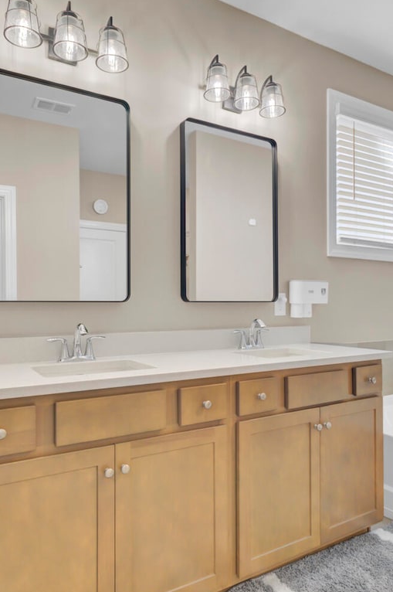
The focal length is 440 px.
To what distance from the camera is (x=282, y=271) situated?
251cm

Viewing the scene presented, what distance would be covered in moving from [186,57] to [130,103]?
1.42 ft

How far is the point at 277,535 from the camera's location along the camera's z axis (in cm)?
169

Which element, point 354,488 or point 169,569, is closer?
point 169,569

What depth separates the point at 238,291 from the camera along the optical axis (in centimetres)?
233

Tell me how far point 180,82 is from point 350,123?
1269mm

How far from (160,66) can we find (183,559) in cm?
213

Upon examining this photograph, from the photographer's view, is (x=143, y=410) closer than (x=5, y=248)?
Yes

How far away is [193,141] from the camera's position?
2.22 metres

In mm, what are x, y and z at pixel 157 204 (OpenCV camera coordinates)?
(-189, -435, 2102)

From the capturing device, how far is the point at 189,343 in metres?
2.13

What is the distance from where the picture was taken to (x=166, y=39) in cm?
219

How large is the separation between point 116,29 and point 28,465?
5.68ft

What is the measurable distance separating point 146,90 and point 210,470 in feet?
5.65

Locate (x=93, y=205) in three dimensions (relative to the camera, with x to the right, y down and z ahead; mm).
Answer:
(-451, -393, 1923)

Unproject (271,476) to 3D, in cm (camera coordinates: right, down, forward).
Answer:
(29, 70, 169)

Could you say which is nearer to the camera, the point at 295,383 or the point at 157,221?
the point at 295,383

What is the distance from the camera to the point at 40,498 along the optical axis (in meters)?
1.22

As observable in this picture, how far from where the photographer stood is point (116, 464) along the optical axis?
53.0 inches

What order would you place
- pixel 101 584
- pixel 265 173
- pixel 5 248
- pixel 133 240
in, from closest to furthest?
pixel 101 584 → pixel 5 248 → pixel 133 240 → pixel 265 173

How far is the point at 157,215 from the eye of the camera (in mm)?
2100

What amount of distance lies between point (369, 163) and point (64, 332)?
91.0 inches

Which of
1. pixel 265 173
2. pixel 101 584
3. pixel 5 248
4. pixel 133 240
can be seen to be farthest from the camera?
pixel 265 173
